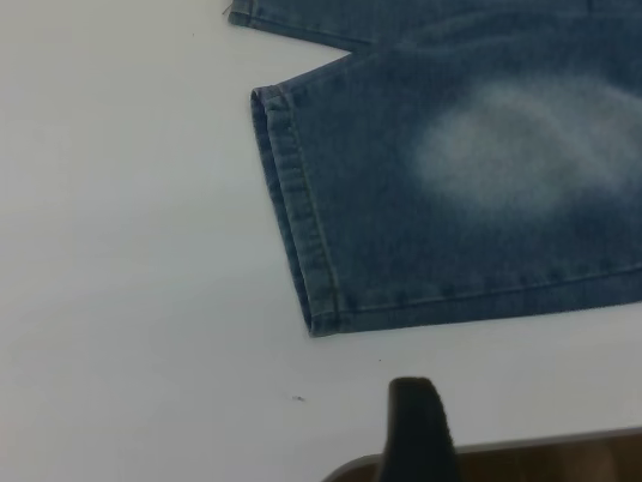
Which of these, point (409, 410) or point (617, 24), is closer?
point (409, 410)

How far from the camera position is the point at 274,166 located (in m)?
0.452

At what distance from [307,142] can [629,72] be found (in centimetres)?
20.3

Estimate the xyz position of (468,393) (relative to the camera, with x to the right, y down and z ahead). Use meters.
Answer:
(0.078, 0.080, 0.386)

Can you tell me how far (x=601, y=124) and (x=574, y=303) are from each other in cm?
11.7

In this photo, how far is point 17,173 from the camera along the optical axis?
463 mm

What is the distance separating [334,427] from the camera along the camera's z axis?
38.0cm

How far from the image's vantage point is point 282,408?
1.262 ft

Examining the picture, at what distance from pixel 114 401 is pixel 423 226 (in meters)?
0.199

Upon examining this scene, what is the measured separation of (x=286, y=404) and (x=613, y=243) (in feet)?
0.677

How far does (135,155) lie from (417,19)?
8.01 inches

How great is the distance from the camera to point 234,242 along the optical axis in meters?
0.429

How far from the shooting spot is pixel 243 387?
0.390 meters

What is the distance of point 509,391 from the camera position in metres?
0.385

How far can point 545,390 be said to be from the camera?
0.386 metres

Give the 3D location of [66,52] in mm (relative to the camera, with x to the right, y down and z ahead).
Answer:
(-172, -127, 501)

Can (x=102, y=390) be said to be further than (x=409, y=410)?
Yes

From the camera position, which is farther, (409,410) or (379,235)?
(379,235)

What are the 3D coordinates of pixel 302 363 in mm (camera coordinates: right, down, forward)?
(-10, 67, 396)

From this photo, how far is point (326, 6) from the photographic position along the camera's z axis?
49.9 cm

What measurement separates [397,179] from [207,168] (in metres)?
0.117
